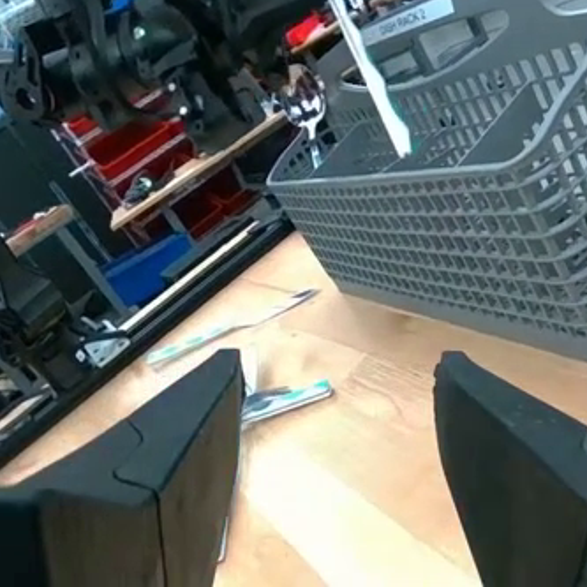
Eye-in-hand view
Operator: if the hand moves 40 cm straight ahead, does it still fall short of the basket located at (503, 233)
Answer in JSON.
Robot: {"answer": false}
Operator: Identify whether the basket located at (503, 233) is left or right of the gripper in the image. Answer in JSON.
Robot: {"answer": "right"}
